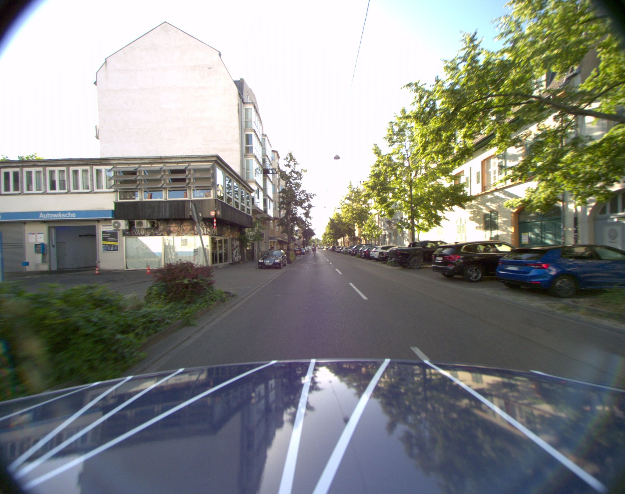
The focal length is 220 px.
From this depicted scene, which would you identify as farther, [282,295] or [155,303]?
[282,295]

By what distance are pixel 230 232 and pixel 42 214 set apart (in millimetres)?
11040

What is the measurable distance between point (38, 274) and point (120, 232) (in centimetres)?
516

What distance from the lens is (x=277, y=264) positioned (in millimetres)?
15989

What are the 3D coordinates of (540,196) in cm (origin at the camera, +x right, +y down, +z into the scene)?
(688, -159, 666)

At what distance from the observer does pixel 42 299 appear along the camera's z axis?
2521mm

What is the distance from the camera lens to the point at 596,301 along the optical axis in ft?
19.8

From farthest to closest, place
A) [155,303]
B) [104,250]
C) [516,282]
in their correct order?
[104,250], [516,282], [155,303]

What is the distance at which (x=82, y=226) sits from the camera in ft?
47.0

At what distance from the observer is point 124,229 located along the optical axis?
13589 millimetres

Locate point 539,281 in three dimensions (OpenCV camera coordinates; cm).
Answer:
(621, 88, 603)

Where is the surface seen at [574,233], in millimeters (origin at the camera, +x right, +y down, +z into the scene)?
(12499, -777, 10517)

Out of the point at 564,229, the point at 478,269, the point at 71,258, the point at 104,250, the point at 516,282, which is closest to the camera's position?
the point at 516,282

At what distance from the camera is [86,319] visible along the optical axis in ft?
10.1

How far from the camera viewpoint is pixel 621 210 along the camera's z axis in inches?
360

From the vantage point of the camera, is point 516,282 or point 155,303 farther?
point 516,282

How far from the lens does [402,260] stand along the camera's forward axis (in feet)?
46.0

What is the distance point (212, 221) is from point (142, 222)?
4.09 metres

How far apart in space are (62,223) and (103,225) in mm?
2657

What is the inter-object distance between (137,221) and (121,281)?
4819mm

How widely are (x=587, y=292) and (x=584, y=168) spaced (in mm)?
3789

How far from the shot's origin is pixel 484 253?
348 inches

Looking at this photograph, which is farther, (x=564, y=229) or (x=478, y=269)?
(x=564, y=229)
